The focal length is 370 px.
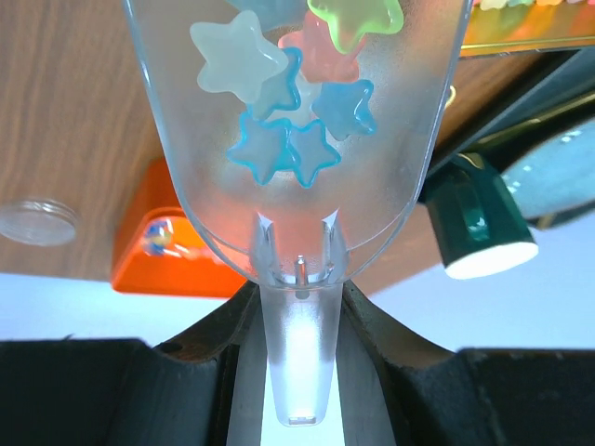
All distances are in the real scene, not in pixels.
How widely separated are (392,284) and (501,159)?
0.425m

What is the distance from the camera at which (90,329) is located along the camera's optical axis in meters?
0.531

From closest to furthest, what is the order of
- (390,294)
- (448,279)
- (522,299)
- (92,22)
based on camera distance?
(92,22)
(522,299)
(448,279)
(390,294)

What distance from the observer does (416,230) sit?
1.765ft

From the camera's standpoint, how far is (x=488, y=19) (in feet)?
0.742

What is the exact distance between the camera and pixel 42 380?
0.031m

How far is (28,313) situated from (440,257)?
649 millimetres

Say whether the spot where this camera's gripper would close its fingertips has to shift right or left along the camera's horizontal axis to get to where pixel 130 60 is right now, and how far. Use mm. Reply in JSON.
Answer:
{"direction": "left", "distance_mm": 110}

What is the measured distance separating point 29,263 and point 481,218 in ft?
1.634

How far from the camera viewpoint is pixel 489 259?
338 millimetres

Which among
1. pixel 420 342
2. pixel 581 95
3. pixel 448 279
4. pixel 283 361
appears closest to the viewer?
pixel 420 342

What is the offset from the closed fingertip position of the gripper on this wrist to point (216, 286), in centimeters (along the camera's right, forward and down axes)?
(-11.5, 32.8, 5.8)

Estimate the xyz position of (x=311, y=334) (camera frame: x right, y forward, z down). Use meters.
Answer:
(0.002, 0.107, 0.031)

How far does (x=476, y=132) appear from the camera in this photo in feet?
1.050

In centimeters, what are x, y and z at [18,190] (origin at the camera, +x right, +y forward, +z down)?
(-25.6, 32.2, -3.4)

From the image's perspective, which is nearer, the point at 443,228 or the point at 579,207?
the point at 443,228

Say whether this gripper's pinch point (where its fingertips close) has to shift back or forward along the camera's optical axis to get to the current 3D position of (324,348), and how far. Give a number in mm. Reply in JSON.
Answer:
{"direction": "back", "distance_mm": 38}

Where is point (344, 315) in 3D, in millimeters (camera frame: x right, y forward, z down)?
(11, 98, 23)

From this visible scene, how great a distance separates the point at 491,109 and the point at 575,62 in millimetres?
70

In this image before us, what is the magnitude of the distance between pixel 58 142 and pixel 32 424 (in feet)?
1.032

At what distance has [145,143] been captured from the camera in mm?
297

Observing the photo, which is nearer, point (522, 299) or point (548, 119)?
point (548, 119)

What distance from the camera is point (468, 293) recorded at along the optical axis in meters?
0.647

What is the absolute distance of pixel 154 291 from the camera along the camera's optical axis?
17.02 inches

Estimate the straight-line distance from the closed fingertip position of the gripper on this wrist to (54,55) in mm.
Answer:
209

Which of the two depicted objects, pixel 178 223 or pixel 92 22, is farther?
pixel 178 223

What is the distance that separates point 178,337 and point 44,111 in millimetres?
260
